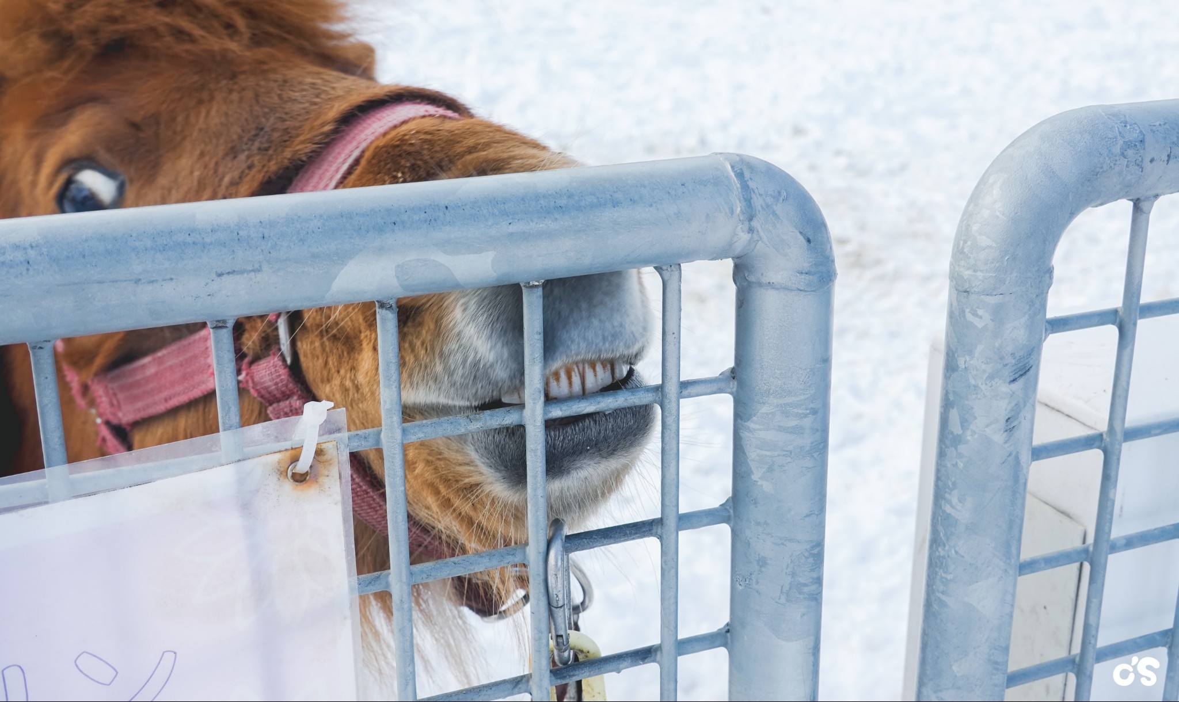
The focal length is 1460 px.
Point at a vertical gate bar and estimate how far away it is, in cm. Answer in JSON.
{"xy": [50, 419], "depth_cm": 69.0}
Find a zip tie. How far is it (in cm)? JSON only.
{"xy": [308, 437], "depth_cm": 72.6}
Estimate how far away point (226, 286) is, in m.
0.684
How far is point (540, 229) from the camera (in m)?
0.719
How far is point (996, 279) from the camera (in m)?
0.798
